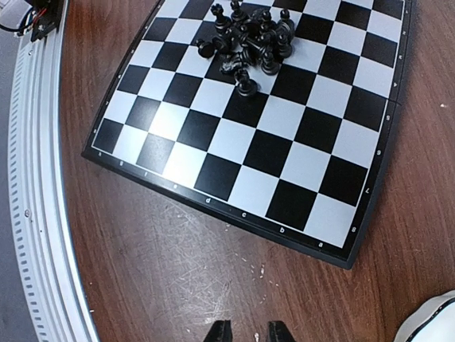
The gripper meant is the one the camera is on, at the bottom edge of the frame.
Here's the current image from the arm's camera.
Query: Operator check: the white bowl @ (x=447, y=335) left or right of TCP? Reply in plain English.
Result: Measured against the claw, the white bowl @ (x=447, y=335) lies right.
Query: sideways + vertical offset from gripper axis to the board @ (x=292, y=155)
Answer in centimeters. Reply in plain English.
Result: The alignment correction needed for the board @ (x=292, y=155) in the end effector's frame is 3.5 centimeters to the right and 2.8 centimeters up.
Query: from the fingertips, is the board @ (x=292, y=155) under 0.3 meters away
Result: yes
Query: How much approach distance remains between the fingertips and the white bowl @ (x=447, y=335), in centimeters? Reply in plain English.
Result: For the fingertips to be even with the white bowl @ (x=447, y=335), the arm must advance 4.1 centimeters.
